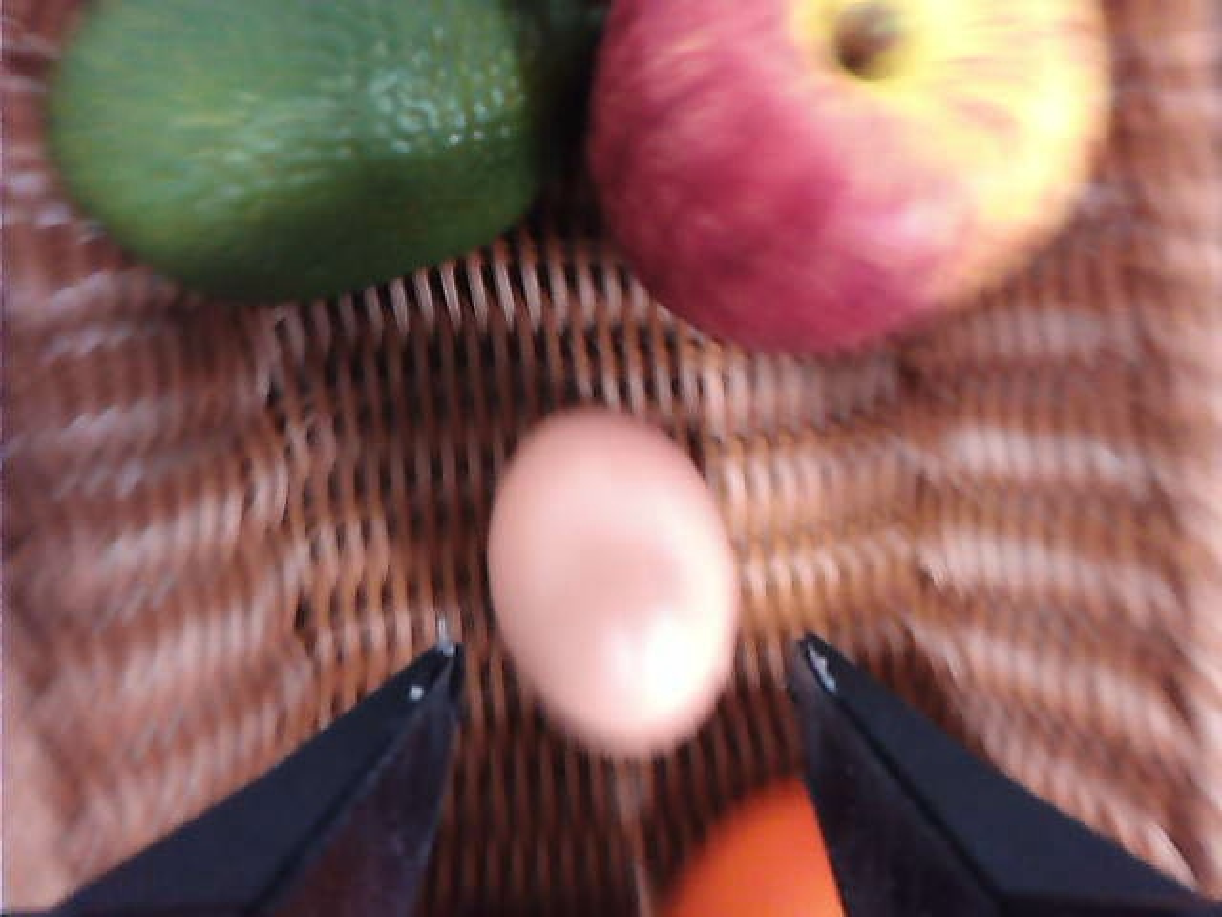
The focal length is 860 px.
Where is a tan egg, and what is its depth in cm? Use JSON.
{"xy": [613, 577], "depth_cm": 14.2}
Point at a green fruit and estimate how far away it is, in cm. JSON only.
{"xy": [273, 148], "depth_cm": 11.8}
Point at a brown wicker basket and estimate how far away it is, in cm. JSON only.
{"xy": [249, 491], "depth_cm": 16.8}
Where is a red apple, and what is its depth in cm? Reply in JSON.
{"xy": [821, 170], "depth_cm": 10.6}
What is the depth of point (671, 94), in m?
0.109
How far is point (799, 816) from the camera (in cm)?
16.1
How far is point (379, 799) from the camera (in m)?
0.091
